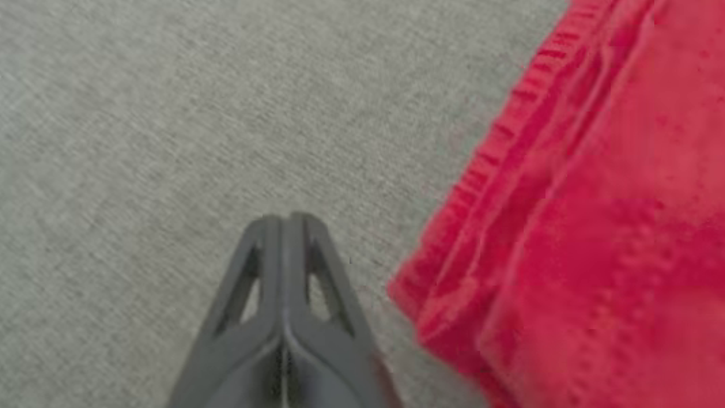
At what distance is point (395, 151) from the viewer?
0.159 metres

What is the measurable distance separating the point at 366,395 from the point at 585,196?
4.2 cm

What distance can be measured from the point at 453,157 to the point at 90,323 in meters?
0.092

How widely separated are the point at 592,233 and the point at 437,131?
0.250 ft

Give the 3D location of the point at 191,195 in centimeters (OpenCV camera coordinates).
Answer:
(-4.2, -0.2, 16.0)

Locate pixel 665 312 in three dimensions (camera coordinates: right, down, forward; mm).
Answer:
(42, 15, 96)

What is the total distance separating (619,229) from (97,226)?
0.121 metres

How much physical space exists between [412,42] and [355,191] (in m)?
0.048

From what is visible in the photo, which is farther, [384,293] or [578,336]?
[384,293]

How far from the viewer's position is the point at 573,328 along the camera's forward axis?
8.6cm

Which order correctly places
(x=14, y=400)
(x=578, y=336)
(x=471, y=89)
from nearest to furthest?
1. (x=578, y=336)
2. (x=14, y=400)
3. (x=471, y=89)

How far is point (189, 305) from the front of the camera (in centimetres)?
14.5

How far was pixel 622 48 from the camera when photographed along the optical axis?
0.342ft

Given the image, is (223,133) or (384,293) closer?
(384,293)

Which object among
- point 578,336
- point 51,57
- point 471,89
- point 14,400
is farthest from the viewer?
point 51,57

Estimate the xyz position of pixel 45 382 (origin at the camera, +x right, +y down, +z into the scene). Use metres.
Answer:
(-0.071, 0.040, 0.141)

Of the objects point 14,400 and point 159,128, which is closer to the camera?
point 14,400

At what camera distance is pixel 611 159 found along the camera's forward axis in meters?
0.092

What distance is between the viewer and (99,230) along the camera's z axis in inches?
6.24

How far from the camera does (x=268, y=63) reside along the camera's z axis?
0.589 ft

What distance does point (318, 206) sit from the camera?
0.154 metres

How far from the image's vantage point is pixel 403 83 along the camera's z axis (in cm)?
17.1

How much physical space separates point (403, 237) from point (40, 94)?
0.380ft
